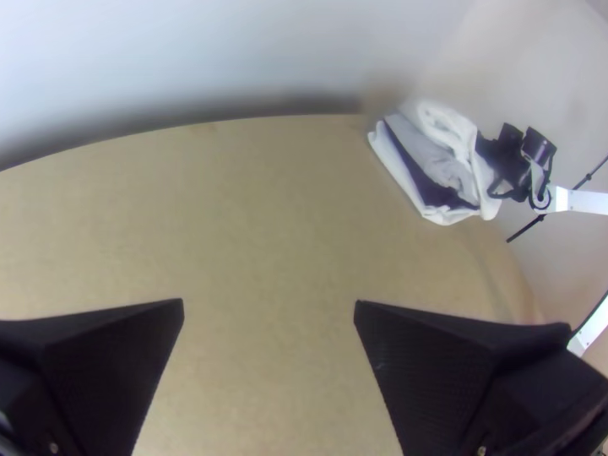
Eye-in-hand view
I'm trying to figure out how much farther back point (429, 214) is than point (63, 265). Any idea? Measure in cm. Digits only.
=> 28
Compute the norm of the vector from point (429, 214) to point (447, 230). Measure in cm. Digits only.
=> 6
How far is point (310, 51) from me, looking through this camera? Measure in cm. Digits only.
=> 60
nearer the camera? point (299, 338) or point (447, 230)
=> point (299, 338)
